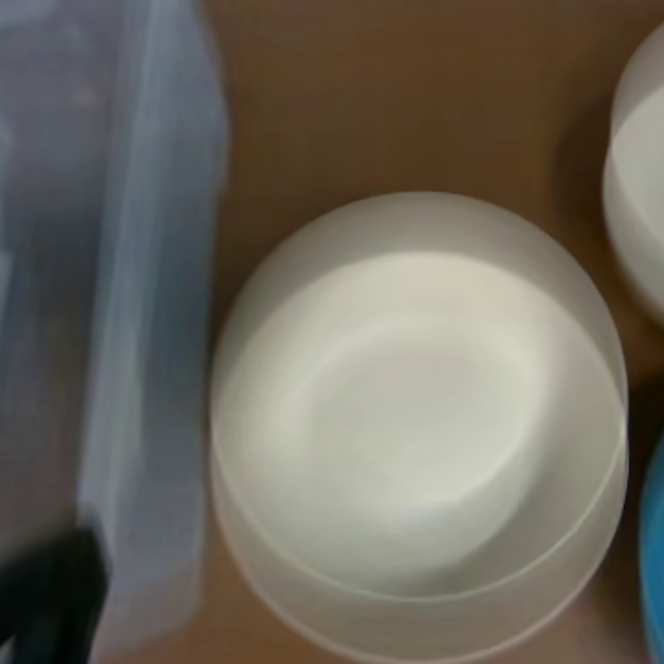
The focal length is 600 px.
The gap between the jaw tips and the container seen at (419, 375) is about twenty-five centimetres.
